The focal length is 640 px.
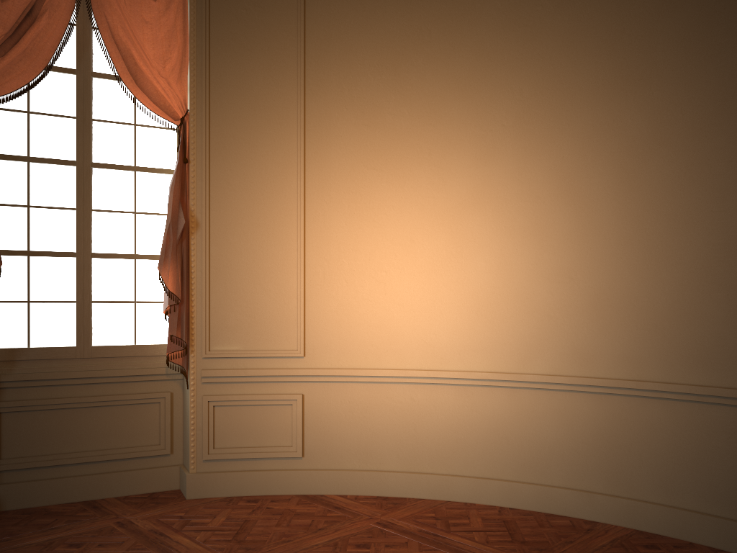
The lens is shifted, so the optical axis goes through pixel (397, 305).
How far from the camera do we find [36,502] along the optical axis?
4.22m

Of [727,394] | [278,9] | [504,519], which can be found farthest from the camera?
[278,9]

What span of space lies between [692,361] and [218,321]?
305 centimetres

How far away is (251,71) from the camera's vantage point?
4.49m

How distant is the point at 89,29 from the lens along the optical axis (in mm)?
4361

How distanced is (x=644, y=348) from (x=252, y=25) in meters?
3.41

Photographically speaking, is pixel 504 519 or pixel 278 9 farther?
pixel 278 9

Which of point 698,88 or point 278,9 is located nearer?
point 698,88

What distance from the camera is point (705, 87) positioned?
3.58 m

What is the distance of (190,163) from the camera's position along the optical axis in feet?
14.5

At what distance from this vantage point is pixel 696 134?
142 inches

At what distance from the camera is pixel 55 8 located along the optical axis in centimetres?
409

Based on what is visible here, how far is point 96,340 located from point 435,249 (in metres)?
2.42

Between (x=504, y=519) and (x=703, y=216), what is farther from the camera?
(x=504, y=519)

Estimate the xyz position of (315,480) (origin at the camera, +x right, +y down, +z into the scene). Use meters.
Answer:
(-0.58, 1.23, 4.49)

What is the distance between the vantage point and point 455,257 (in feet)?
14.3

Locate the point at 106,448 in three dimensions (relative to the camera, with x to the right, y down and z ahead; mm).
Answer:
(-2028, 988, 4436)

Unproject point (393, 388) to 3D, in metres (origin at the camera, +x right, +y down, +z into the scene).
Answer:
(-0.03, 0.58, 4.48)

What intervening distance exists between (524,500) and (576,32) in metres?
3.01

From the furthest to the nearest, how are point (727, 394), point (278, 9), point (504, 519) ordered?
point (278, 9), point (504, 519), point (727, 394)

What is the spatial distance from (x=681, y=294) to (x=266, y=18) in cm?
333

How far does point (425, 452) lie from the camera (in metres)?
4.43

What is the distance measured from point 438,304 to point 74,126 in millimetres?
2760
